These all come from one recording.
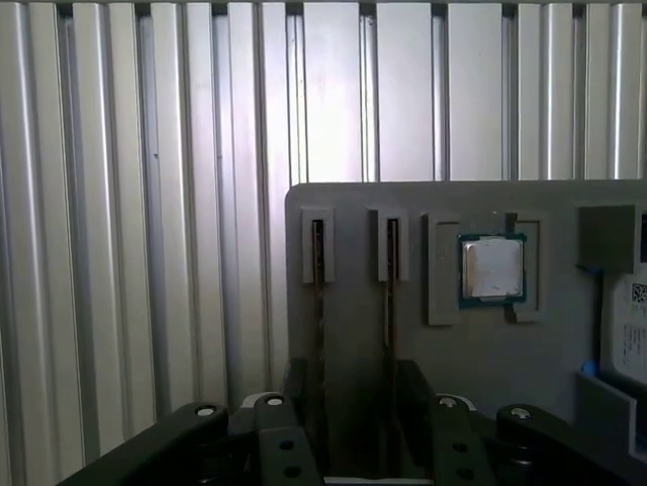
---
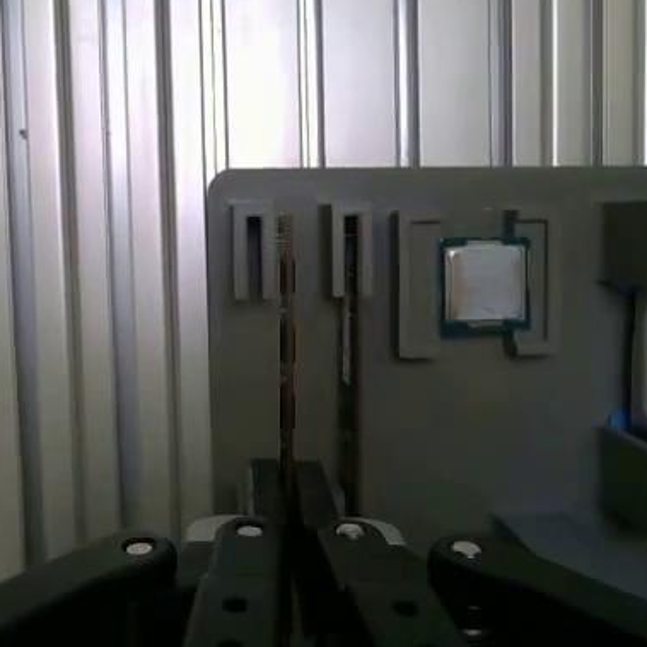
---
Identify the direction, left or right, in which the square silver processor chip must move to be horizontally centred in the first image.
left
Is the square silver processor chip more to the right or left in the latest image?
right
